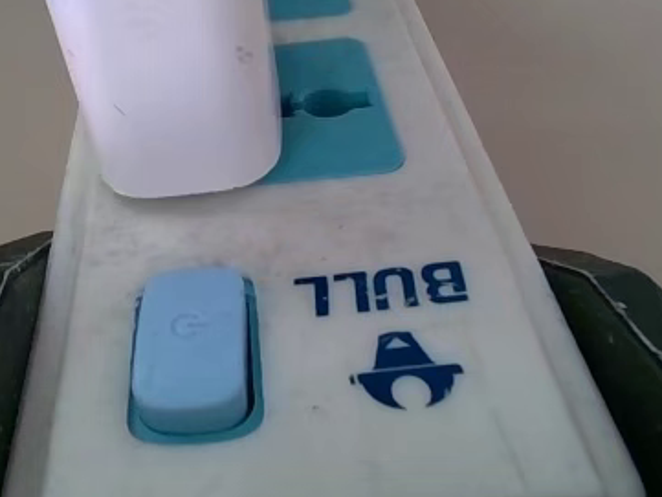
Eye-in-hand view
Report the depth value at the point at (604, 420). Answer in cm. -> 7.1 cm
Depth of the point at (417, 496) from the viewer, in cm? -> 6.5 cm
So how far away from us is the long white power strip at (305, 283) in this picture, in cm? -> 7.9 cm
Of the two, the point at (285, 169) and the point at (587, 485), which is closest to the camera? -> the point at (587, 485)
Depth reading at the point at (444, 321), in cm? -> 7.5 cm
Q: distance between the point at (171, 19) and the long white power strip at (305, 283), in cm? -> 3.1 cm
